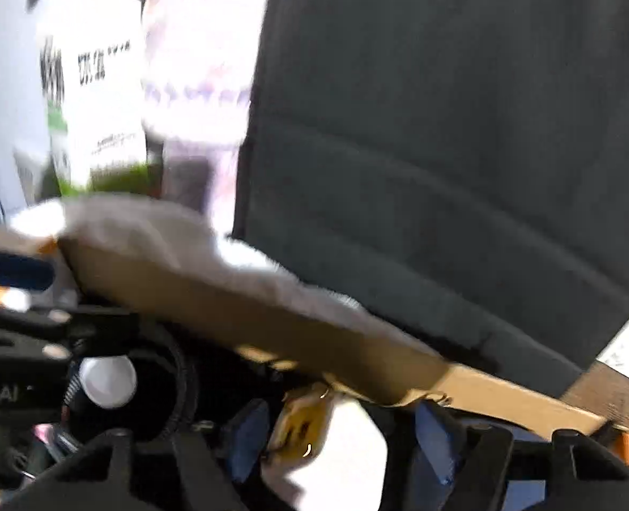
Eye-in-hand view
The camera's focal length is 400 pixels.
Relative to the camera, point (556, 174) sits at a depth of one hundred fifty-nine millimetres.
As the crow flies, point (268, 272) to point (255, 32) is one hundred sixty millimetres.
The direct distance between point (484, 404) and point (556, 174) works out to one hundred twelve millimetres.
Point (484, 404) appears at a camera distance of one hundred forty-nine millimetres.
The camera sees point (115, 257) at a depth of one hundred eighty-six millimetres.
Taking depth into account, point (118, 56) and point (115, 257) are one hundred eighty-five millimetres apart.
